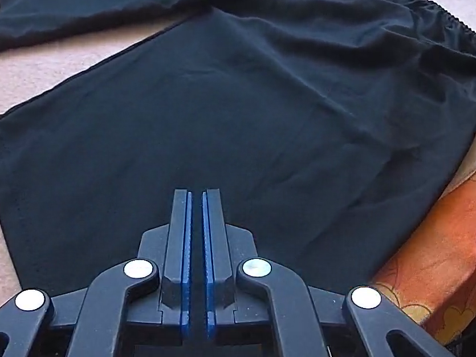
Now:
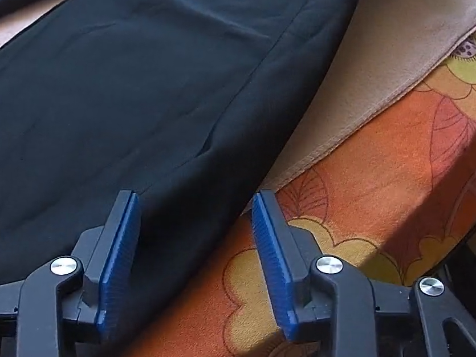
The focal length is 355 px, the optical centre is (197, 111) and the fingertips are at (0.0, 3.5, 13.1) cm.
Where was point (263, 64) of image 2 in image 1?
[350, 142]
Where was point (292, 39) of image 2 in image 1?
[376, 122]
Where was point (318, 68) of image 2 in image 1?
[396, 154]
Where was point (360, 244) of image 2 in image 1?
[419, 310]
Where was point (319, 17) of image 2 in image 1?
[400, 105]
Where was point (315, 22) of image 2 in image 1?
[396, 109]
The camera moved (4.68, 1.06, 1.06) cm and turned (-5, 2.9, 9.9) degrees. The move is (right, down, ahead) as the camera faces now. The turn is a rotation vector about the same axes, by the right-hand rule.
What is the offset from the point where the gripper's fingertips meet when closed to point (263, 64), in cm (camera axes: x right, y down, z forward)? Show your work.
Match in image 1: (350, 142)
Lens distortion: too large to triangulate
Depth by eye ~ 17.0 cm
Right of the camera = (x - centre x) * depth / focal length = (263 - 197) * 17.0 / 355 = 3.2 cm
Down from the camera = (y - centre y) * depth / focal length = (64 - 111) * 17.0 / 355 = -2.3 cm
Offset = (right, down, depth) - fingertips = (3.2, -2.3, 17.0) - (0.0, 3.5, 13.1) = (3.2, -5.8, 3.9) cm
Is that point where the fingertips would close? no
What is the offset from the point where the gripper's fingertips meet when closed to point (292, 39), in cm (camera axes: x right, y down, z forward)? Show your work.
Match in image 1: (376, 122)
Lens distortion: too large to triangulate
Depth by eye ~ 17.5 cm
Right of the camera ~ 4.9 cm
Down from the camera ~ -3.7 cm
Offset = (right, down, depth) - fingertips = (4.9, -3.7, 17.5) - (0.0, 3.5, 13.1) = (4.9, -7.2, 4.4) cm
Is that point where the fingertips would close? no
